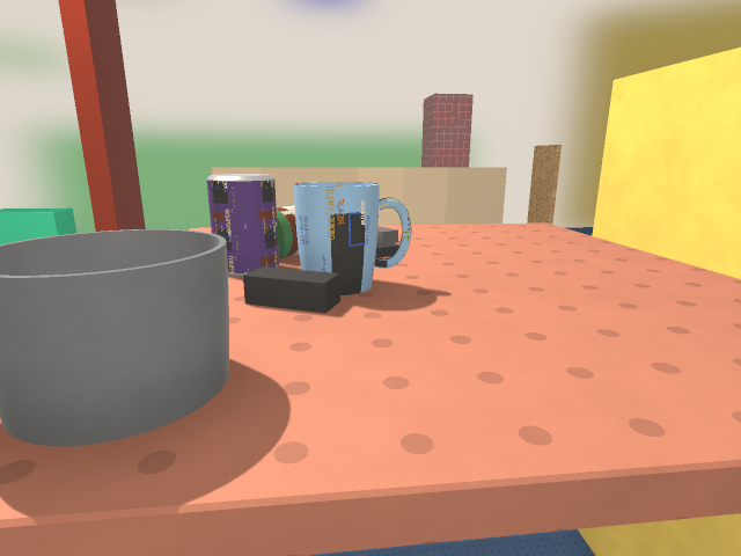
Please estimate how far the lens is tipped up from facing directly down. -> 75°
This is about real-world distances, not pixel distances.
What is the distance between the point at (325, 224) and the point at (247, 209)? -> 118 mm
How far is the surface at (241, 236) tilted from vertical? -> 0°
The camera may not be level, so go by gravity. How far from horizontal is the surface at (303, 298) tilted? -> 90°
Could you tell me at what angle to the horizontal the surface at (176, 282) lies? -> 89°
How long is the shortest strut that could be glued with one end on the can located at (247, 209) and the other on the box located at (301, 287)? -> 69 mm
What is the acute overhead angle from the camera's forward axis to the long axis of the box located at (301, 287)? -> 72°
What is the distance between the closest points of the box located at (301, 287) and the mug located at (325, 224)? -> 11 mm
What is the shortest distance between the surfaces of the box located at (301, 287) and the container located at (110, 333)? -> 91 mm
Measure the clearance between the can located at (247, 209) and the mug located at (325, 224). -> 53 mm
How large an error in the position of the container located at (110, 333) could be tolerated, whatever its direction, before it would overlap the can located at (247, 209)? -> 178 mm
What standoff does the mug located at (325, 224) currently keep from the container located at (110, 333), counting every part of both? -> 133 mm
